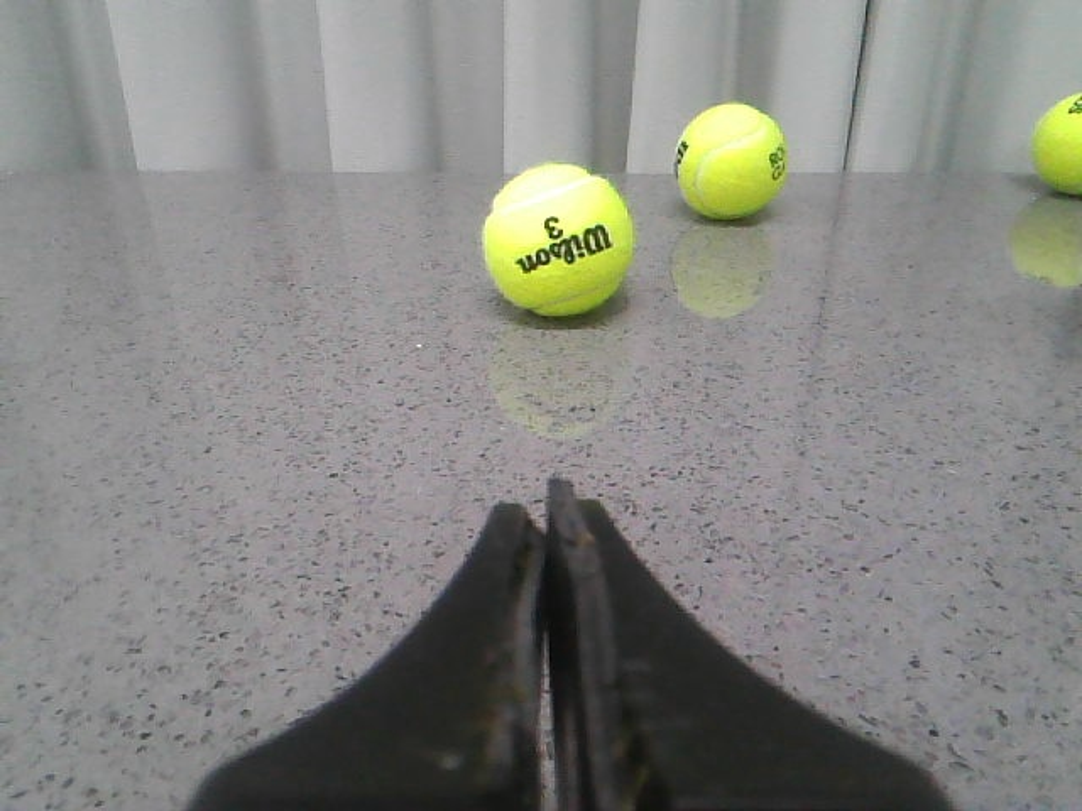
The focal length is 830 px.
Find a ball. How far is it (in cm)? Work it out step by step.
Pixel: (558, 237)
Endpoints: (482, 239), (633, 239)
Size in the image = 633 - 482 = 151 px
Physical size ≈ 6.8 cm
Depth = focal length * physical size / size in the image = 830 * 6.8 / 151 = 37.4 cm
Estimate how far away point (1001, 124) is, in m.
0.631
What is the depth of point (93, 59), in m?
0.652
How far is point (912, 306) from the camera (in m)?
0.392
